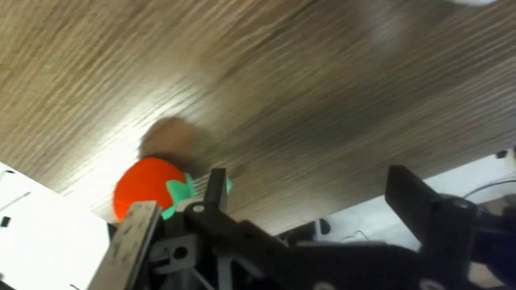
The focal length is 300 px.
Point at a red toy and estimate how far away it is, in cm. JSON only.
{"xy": [141, 185], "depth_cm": 18.3}
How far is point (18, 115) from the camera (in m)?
0.195
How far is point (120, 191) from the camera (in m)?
0.184
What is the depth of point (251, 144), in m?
0.198
